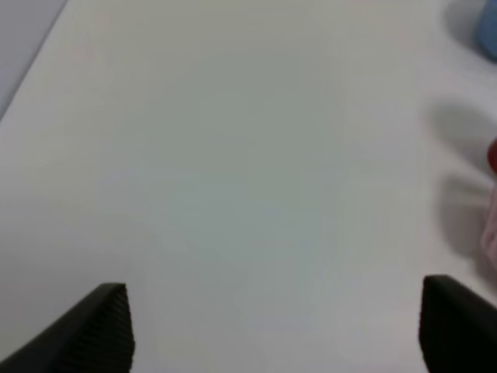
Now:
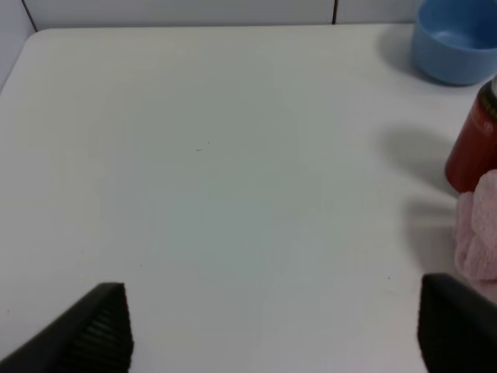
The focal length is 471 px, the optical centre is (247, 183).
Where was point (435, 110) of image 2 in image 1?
[489, 91]
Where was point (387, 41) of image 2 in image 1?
[454, 12]
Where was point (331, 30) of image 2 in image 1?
out of view
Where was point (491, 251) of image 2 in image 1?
out of view
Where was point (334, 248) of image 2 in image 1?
[369, 211]
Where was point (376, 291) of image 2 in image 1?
[401, 256]
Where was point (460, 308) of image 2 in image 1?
on the gripper
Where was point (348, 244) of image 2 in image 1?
[382, 209]
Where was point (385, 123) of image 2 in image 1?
[438, 97]
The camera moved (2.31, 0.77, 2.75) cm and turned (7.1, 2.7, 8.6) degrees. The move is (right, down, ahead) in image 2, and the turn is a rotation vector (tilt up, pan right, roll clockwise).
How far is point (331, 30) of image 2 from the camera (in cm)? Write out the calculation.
Match in image 1: out of view, so can't triangulate
Estimated depth: about 62.6 cm
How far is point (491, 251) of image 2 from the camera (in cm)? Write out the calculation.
Match in image 1: out of view, so can't triangulate
Estimated depth: about 33.7 cm
